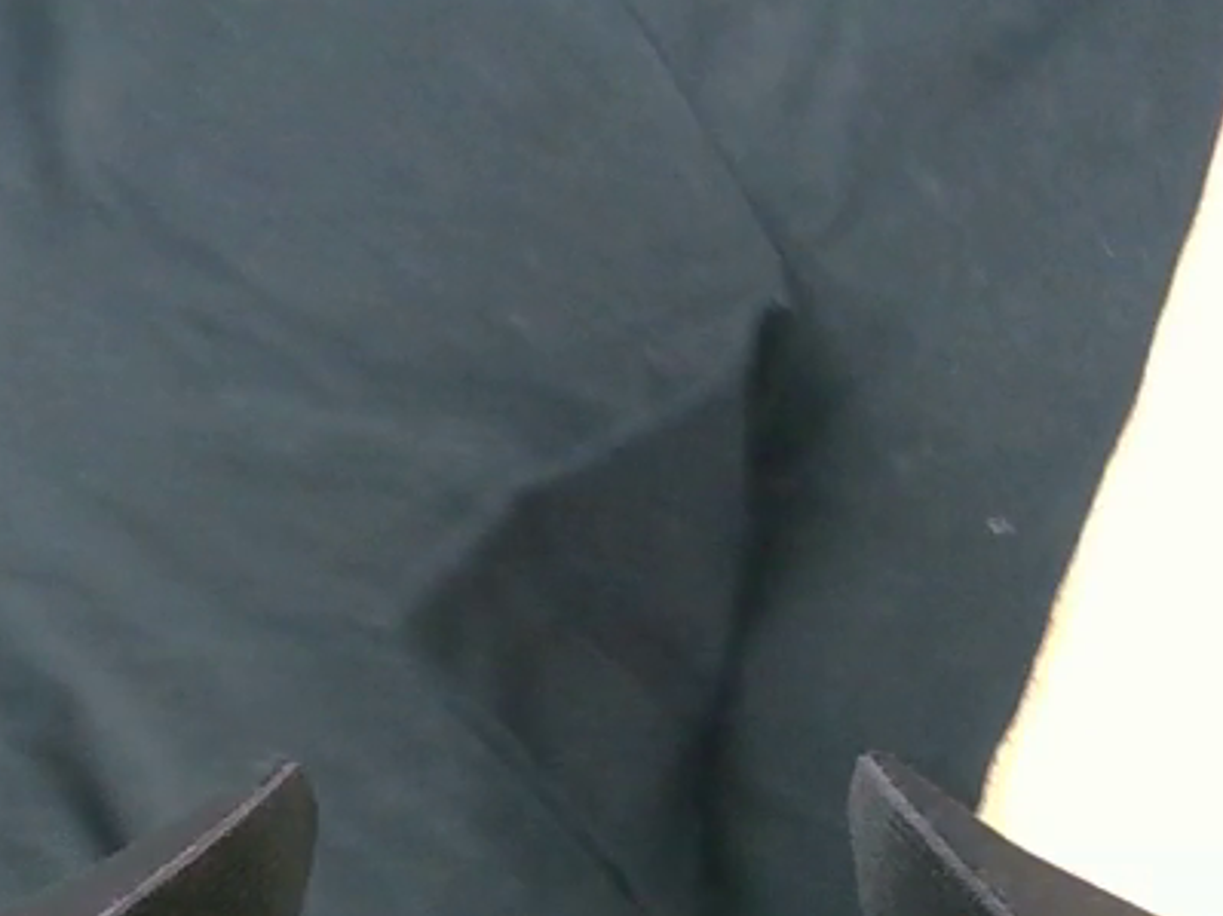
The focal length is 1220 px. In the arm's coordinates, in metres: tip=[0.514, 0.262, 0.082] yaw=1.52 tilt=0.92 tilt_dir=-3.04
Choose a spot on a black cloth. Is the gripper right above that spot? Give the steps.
Black cloth: pixel (513, 356)
Spot straight below the gripper: (654, 751)
Offset right in the image ~ -0.025 m
Offset up in the image ~ 0.069 m
Image right, in the arm's axes = (cos(yaw), sin(yaw)) = (cos(1.52), sin(1.52)) = (0.051, 0.999)
Image up, in the arm's axes = (-sin(yaw), cos(yaw)) = (-0.999, 0.051)
Move = offset right * image right + offset up * image up = -0.025 * (0.051, 0.999) + 0.069 * (-0.999, 0.051) = (-0.070, -0.021) m
New position = tip + move = (0.514, 0.262) + (-0.070, -0.021) = (0.444, 0.241) m
Distance to move = sqrt((-0.070)**2 + (-0.021)**2) = 0.073 m
Lined up (within 0.02 m)? 0.073 >= 0.02, so no
